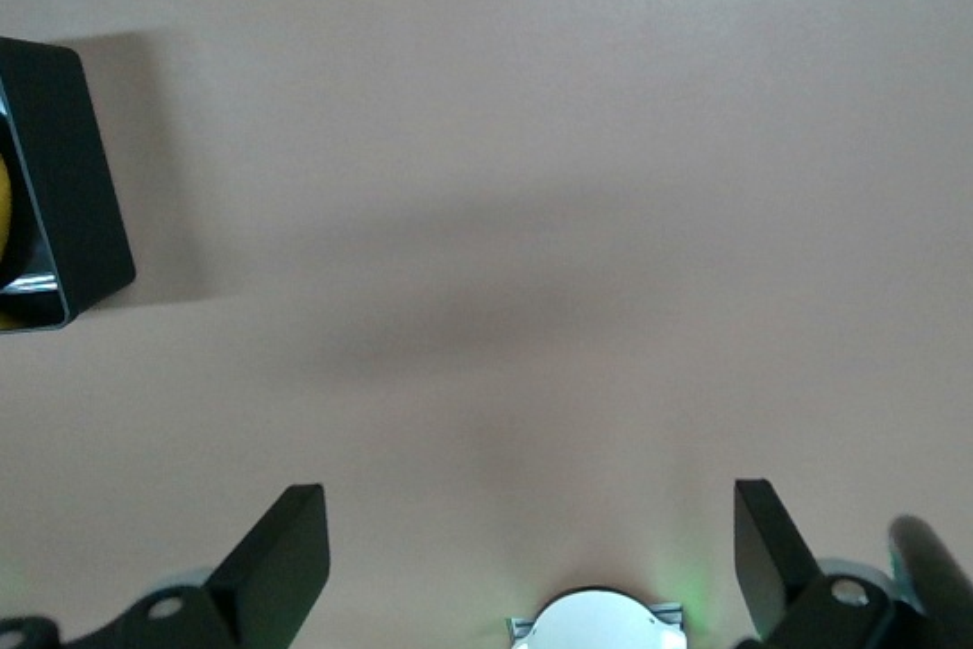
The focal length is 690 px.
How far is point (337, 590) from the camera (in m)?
0.732
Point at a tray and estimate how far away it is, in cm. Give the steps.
Position in the image: (63, 185)
Opposite edges: (67, 49), (67, 324)
Apparent size = 324 - 49 = 275 px
Real size ≈ 23.7 cm
Depth = focal length × real size / apparent size = 690 × 23.7 / 275 = 59.5 cm
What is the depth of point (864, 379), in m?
0.651
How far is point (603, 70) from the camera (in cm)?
59.8
